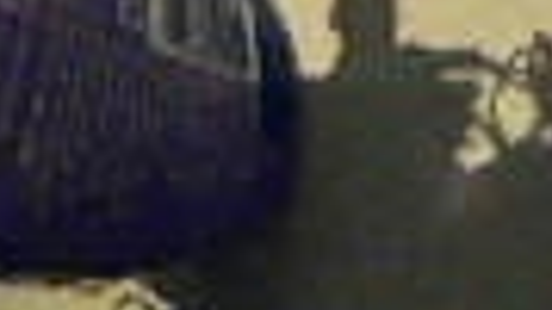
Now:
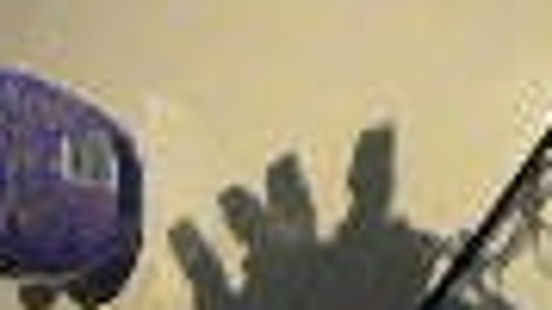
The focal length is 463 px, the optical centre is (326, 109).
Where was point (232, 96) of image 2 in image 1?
out of view
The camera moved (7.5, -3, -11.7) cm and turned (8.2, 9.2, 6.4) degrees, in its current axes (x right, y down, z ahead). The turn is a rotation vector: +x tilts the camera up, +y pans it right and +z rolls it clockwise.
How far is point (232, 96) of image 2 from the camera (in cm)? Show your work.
In image 1: out of view, so can't triangulate
Depth ≈ 24.5 cm
